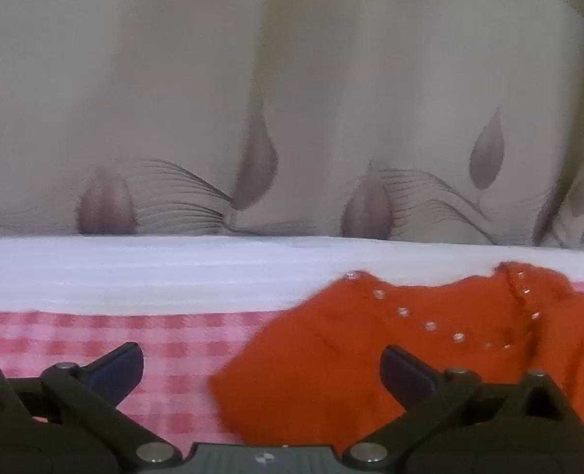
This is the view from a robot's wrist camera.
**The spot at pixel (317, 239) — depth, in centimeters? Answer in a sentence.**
The spot at pixel (317, 239) is at a depth of 34 cm.

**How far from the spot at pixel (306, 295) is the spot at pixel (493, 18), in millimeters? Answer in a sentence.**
As the crow flies, the spot at pixel (493, 18) to the spot at pixel (306, 295) is 321 mm.

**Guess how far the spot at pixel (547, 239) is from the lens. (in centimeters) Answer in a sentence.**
The z-distance from the camera to the spot at pixel (547, 239) is 43 cm.

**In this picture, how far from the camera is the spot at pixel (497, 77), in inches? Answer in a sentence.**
From the lens, the spot at pixel (497, 77) is about 12 in away.

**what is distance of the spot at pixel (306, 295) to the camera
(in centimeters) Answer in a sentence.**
Along the camera's viewing axis, the spot at pixel (306, 295) is 27 cm out.

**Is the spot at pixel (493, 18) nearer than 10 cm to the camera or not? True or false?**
false

